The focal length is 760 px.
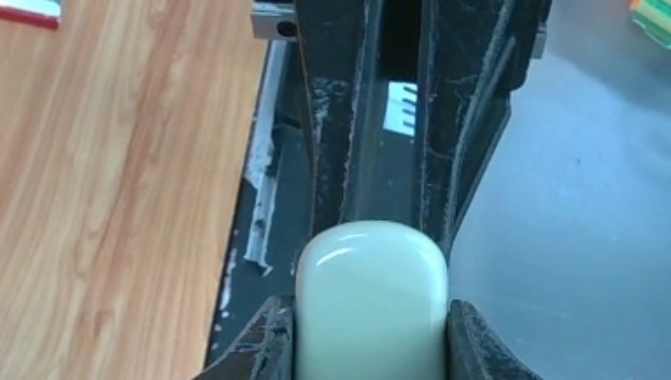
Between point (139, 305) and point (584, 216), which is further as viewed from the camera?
point (584, 216)

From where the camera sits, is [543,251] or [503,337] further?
[543,251]

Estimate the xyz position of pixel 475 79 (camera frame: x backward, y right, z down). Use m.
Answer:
(-0.147, 0.027, -0.021)

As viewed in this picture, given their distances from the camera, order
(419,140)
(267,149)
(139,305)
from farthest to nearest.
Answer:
(267,149), (139,305), (419,140)

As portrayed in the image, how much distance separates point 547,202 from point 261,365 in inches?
19.89

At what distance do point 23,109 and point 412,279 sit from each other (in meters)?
0.37

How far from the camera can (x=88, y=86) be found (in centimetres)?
46.2

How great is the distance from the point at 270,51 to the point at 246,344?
432mm

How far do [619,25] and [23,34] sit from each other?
530mm

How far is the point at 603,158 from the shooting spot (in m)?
0.63

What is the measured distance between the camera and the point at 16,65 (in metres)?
0.45

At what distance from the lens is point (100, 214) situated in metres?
0.43

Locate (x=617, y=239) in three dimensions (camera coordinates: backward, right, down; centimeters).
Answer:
(-59.3, 22.6, 3.9)

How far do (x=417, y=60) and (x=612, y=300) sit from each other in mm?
466

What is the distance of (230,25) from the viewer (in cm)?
52.8

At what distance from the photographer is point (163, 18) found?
1.663 ft

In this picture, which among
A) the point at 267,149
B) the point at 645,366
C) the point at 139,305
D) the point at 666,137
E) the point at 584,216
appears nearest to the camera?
the point at 139,305

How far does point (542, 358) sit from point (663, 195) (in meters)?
0.22

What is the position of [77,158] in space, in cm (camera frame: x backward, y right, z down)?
(-44.1, -14.6, -1.8)

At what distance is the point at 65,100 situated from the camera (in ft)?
1.49

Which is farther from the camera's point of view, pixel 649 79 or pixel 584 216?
pixel 649 79

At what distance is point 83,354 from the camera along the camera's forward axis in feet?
1.29

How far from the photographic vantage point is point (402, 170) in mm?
150
